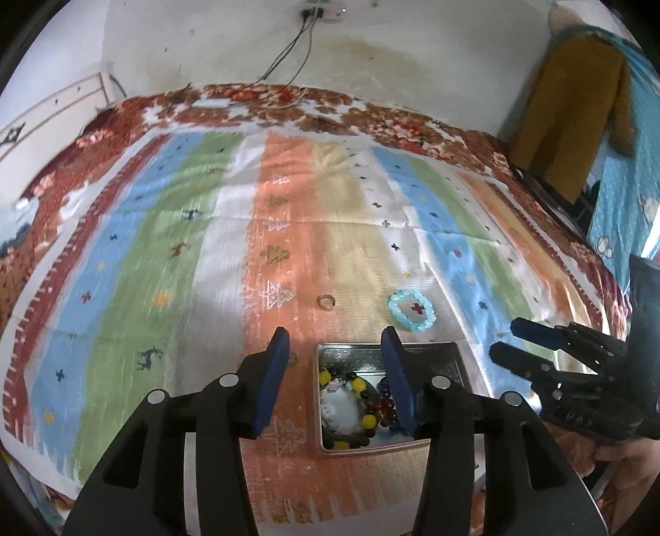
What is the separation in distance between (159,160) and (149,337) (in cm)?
45.9

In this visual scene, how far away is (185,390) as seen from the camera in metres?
0.19

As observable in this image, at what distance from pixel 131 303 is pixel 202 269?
10.7cm

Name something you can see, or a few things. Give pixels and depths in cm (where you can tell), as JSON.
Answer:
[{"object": "striped bedspread", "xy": [164, 247], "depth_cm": 30.3}, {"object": "metal tin", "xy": [449, 354], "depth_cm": 22.6}, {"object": "small ring", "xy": [325, 302]}]

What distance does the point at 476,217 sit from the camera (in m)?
0.59

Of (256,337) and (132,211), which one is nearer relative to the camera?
(256,337)

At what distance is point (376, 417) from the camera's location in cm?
21.3

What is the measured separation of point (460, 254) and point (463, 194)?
0.33 meters

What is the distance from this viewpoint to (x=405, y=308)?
1.101 feet

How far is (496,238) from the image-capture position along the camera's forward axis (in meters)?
0.55

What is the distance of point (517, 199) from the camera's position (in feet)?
2.72

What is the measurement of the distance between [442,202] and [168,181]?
0.62m

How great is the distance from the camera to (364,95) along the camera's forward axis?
0.91 metres

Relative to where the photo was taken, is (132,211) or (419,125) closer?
(132,211)

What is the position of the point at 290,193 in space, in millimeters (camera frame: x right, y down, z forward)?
(-83, -147, 452)

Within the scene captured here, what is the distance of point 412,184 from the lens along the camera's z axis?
1.954 ft

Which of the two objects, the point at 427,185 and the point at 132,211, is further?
the point at 427,185

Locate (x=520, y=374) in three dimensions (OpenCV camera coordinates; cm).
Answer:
(12.7, 7.0, 12.8)
